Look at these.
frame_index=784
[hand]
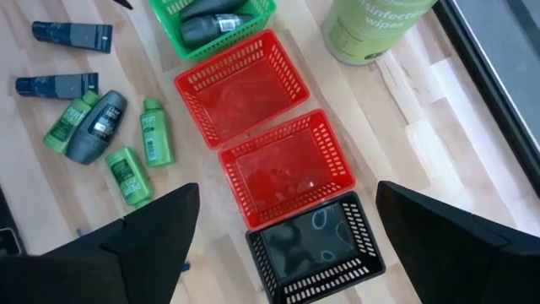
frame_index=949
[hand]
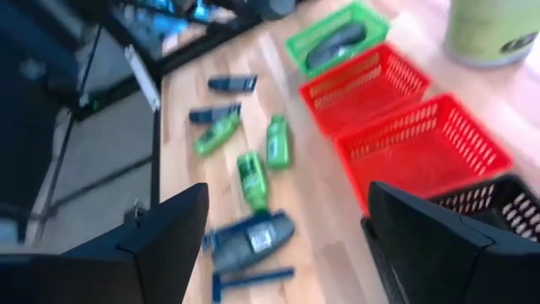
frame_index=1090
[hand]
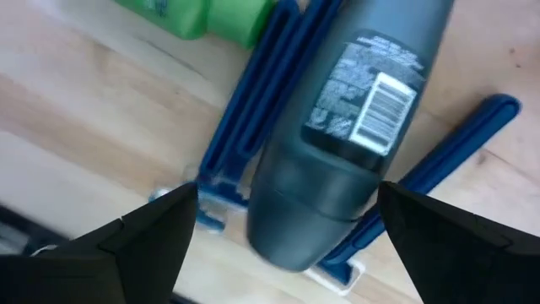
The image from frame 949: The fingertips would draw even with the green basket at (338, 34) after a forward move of 42.6cm.
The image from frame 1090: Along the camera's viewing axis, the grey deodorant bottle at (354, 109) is 8.5cm out.
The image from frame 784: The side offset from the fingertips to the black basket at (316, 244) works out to 6.0cm to the right.
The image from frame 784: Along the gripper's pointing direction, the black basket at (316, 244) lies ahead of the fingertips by 23.1cm.
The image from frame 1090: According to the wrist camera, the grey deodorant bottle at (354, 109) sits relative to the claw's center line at 3.8cm up.
